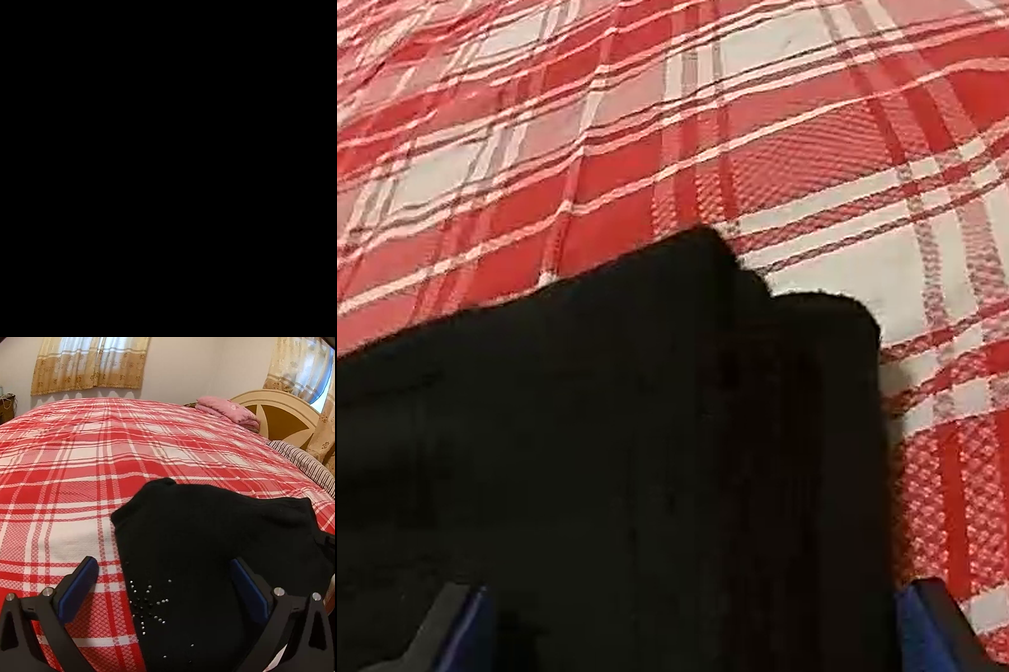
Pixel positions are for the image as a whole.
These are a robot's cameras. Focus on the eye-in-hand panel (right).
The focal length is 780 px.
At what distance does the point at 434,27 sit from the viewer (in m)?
0.577

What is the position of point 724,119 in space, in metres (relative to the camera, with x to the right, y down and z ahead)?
(0.017, -0.074, 0.258)

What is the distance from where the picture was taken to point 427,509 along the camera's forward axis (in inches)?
5.57

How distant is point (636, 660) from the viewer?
104 mm

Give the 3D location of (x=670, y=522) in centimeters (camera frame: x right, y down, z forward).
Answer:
(0.0, 2.8, 11.4)

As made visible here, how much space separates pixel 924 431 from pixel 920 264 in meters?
0.046

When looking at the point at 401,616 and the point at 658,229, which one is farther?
the point at 658,229

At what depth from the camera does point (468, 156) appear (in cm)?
34.1

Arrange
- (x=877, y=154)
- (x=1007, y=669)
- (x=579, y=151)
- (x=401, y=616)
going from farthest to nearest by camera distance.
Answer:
(x=579, y=151) > (x=877, y=154) > (x=401, y=616) > (x=1007, y=669)

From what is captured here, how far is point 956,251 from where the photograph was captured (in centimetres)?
16.4

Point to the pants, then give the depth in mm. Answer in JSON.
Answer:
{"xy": [582, 531], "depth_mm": 122}

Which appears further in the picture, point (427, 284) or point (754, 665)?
point (427, 284)

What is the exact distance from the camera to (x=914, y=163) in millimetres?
194

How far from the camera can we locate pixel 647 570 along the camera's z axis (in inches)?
4.40

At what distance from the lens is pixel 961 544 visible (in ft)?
0.385

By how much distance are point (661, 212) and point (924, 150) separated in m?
0.079

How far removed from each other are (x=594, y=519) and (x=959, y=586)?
59 mm

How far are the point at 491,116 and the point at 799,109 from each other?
185mm
